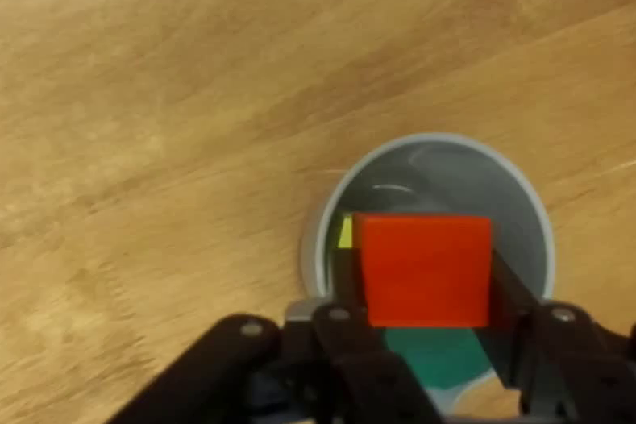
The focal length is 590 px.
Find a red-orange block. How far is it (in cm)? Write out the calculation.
Position in the image: (429, 271)
Edges: (360, 270), (491, 271)
Size in pixels = sqrt((491 - 360)^2 + (271 - 270)^2) = 131 px
Actual size: about 3.5 cm
Depth = focal length * actual size / size in pixels = 590 * 3.5 / 131 = 15.8 cm
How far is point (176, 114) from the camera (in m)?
0.239
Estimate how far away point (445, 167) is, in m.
0.221
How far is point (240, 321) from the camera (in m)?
0.120
